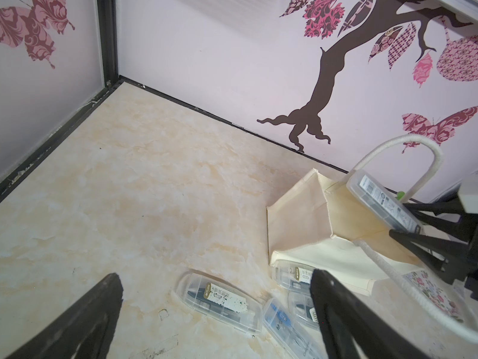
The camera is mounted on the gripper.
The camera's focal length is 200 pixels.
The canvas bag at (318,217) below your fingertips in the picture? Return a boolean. False.
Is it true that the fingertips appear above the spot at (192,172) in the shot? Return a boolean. False.
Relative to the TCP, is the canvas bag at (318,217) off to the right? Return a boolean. True
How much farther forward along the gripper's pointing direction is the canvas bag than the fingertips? 19.1 centimeters.
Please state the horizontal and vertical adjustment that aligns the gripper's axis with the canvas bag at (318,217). 16.6 centimeters right / 11.6 centimeters down.
